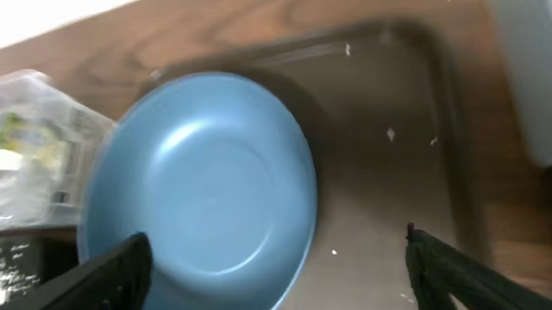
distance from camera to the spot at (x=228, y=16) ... 309mm
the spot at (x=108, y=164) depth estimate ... 244mm
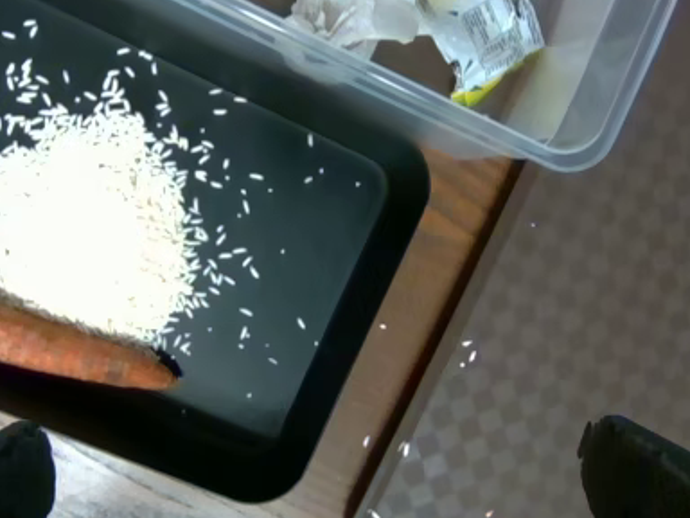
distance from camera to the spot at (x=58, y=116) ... 278mm
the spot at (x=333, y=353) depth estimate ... 305mm
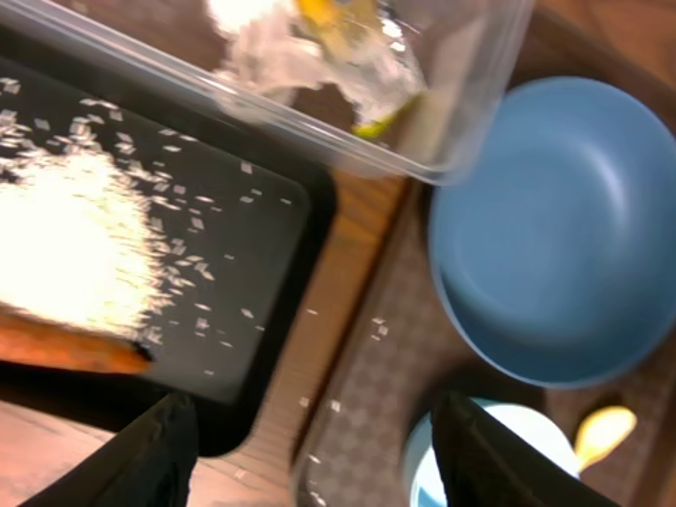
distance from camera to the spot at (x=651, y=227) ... 347mm
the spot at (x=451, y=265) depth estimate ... 334mm
